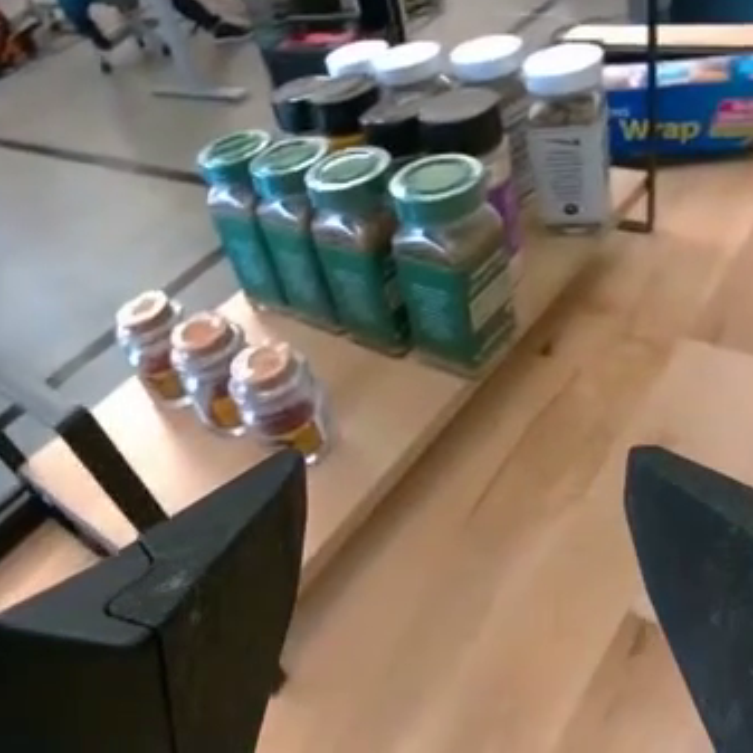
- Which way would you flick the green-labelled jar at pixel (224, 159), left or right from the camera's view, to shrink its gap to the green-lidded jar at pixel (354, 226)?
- right
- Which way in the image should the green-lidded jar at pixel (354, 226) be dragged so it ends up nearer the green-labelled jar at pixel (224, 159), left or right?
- left
